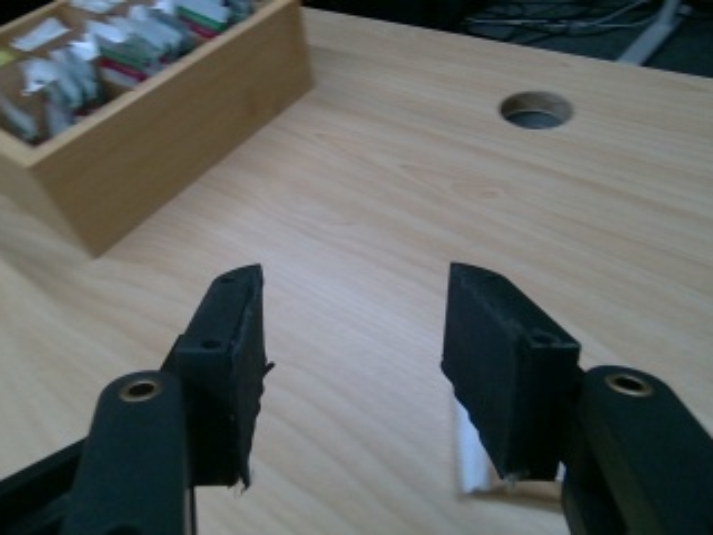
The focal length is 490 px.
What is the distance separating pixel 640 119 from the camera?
34.0cm

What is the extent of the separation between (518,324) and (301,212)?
24.3 cm

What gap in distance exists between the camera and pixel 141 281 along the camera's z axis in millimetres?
283

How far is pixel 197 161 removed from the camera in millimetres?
337

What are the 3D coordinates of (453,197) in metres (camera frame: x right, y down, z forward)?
(0.059, -0.044, 0.307)

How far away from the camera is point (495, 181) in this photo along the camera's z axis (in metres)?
0.313

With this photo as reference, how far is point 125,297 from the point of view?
0.906ft

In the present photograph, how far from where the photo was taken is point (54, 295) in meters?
0.282

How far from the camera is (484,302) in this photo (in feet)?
0.285

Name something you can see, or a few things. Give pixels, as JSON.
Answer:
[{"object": "packet", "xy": [475, 455]}]

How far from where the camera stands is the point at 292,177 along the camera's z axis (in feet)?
1.096

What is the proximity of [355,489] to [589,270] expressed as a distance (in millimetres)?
163

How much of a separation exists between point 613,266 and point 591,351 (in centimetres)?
5.5

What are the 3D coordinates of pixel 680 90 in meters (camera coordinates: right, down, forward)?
(0.226, -0.124, 0.357)

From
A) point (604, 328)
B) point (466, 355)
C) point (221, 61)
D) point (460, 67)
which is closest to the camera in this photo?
point (466, 355)

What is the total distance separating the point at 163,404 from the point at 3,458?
223 mm

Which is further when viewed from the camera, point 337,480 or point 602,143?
point 602,143

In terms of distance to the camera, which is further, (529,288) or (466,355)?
(529,288)
